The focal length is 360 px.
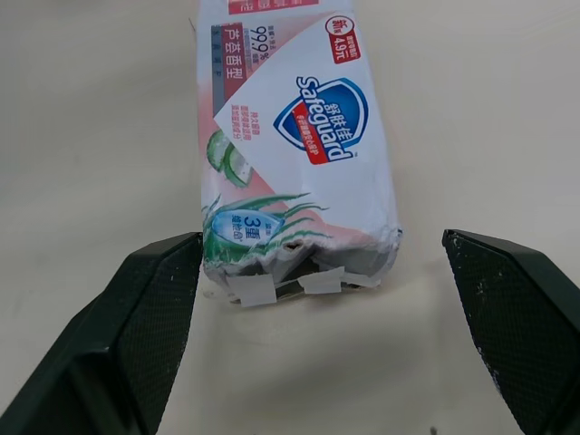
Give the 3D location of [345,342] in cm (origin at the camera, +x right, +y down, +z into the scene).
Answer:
(1.7, 3.9, 11.1)

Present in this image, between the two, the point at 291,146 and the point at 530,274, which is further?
the point at 291,146

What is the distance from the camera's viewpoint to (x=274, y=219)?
8.9cm

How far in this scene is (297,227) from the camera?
0.284 ft

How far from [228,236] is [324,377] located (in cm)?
5.4

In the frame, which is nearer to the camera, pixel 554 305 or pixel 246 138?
pixel 554 305

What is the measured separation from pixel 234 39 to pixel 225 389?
4.47 inches

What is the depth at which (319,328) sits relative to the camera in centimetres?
11.4

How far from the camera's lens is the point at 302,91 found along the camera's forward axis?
0.361ft

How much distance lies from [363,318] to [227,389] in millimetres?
47

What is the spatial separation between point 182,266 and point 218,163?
0.030 meters

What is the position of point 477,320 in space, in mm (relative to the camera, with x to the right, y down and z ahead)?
(45, 25, 85)

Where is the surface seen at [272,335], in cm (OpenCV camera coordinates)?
(-0.6, 3.7, 11.3)

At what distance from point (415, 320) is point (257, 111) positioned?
0.080 meters

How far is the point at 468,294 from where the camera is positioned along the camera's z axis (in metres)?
0.089

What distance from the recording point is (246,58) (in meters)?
0.117

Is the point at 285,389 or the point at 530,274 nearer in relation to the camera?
the point at 530,274

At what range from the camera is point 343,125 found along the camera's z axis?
0.103 meters

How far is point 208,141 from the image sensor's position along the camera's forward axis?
0.334 feet

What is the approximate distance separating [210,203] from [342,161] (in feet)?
0.121

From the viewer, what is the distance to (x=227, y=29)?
123mm
